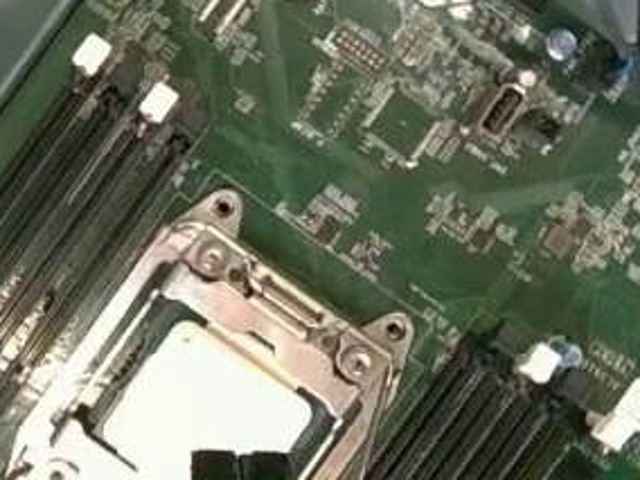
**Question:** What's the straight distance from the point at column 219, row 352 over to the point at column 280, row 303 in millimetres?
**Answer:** 20

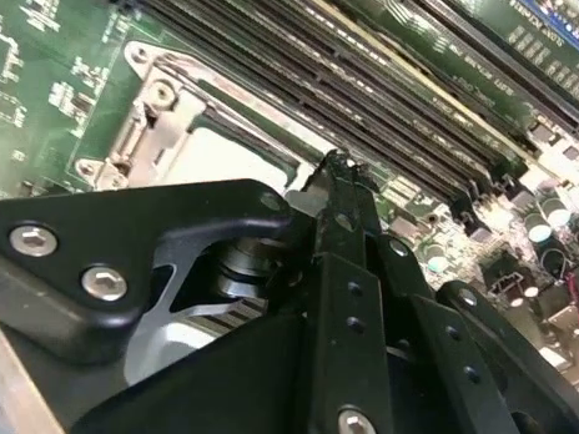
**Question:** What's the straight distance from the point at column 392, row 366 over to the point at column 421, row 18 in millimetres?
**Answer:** 111

